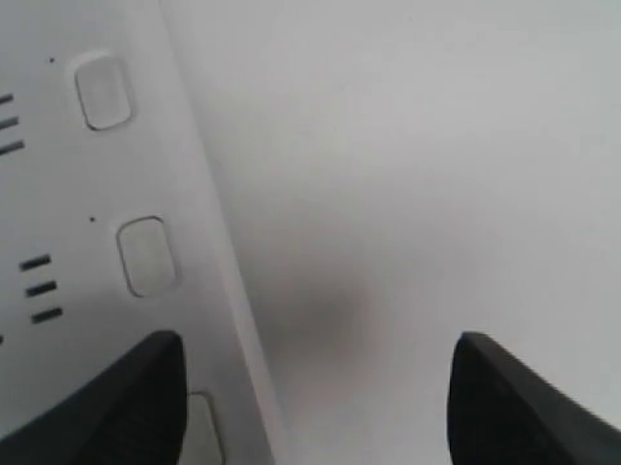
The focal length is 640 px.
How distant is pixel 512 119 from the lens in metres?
0.175

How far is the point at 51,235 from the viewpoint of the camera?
150 mm

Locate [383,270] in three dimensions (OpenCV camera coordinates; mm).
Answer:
(19, 10, 170)

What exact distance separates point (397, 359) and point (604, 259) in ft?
0.195

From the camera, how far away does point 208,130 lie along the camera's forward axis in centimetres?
18.1

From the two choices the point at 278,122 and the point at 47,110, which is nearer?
the point at 47,110

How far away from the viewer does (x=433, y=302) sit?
167mm

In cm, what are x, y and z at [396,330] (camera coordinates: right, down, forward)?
(2.2, 2.6, 16.6)

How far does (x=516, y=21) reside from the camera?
18.1cm

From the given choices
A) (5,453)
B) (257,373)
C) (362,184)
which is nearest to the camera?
(5,453)

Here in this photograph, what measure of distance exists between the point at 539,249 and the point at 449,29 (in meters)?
0.067

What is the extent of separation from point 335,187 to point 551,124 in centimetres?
6.1

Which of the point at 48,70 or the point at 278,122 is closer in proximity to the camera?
the point at 48,70

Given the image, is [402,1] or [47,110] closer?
[47,110]

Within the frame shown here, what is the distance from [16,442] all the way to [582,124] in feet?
0.509

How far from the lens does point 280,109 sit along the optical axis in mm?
181

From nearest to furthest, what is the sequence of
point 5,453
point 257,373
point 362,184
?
point 5,453 → point 257,373 → point 362,184

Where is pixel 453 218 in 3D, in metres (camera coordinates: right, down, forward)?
(0.038, -0.004, 0.171)

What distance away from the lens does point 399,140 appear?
0.177 m

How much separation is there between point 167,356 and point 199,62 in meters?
0.105

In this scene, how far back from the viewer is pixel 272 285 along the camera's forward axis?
0.170 m

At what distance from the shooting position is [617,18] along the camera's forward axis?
179 mm

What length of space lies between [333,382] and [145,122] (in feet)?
0.265
